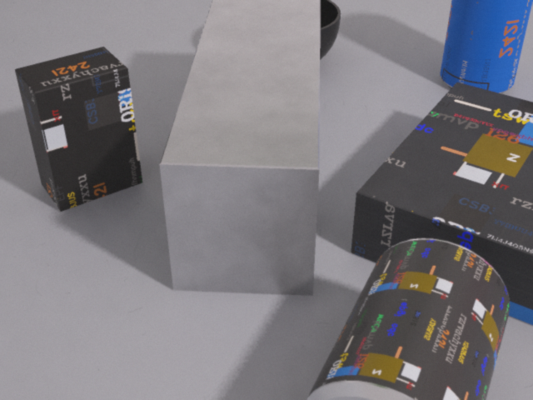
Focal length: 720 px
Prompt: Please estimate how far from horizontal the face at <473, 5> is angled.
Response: 90 degrees

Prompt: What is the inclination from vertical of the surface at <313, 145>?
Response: 89 degrees

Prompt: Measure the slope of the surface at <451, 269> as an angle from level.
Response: 10 degrees

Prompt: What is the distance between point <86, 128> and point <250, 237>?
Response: 14.8 cm

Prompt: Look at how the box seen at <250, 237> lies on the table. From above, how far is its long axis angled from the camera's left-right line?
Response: 86 degrees

